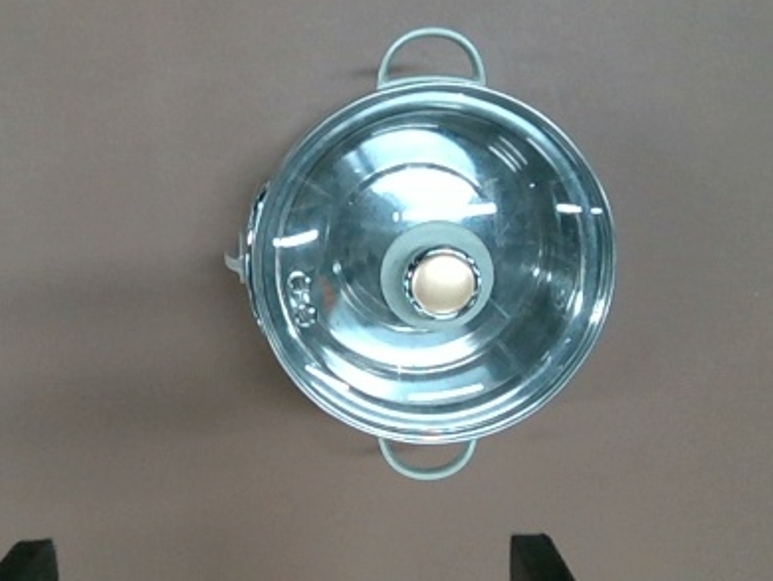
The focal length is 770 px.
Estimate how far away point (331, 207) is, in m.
0.576
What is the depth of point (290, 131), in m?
0.619
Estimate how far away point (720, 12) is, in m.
0.603
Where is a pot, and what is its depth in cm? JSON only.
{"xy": [421, 262], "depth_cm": 46.6}
